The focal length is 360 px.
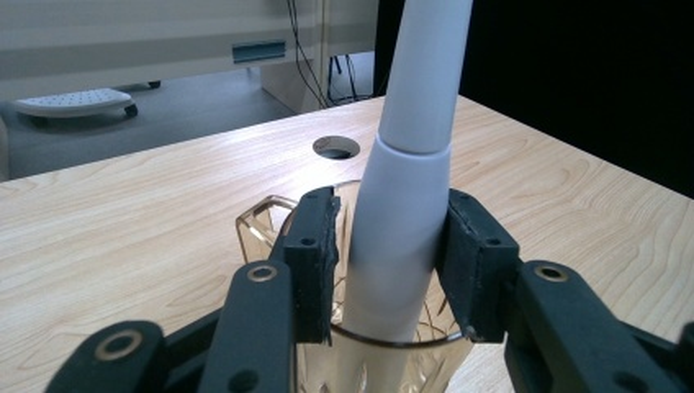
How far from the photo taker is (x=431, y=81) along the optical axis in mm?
76

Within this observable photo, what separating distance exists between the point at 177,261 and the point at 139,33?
1.091m

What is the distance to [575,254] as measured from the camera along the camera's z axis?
0.271m

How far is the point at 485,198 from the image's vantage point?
31.9cm

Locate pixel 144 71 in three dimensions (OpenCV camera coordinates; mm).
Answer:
(-639, -396, 1112)

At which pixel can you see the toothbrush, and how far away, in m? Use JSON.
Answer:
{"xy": [405, 203], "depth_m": 0.086}

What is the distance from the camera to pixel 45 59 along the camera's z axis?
958 mm

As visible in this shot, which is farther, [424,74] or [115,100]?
[115,100]

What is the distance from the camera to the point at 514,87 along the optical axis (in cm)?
109.8

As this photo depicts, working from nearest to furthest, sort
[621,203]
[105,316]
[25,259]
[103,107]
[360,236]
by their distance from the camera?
[360,236], [105,316], [25,259], [621,203], [103,107]

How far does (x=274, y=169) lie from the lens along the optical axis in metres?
0.330

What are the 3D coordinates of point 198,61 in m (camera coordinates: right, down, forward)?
(-0.500, -0.456, 1.191)

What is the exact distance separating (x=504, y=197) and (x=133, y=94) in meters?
1.881

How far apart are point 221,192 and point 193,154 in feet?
0.225

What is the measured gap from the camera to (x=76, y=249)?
0.238 metres

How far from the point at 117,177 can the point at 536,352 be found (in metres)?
0.334

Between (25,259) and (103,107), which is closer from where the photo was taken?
(25,259)

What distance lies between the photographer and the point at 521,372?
65 millimetres
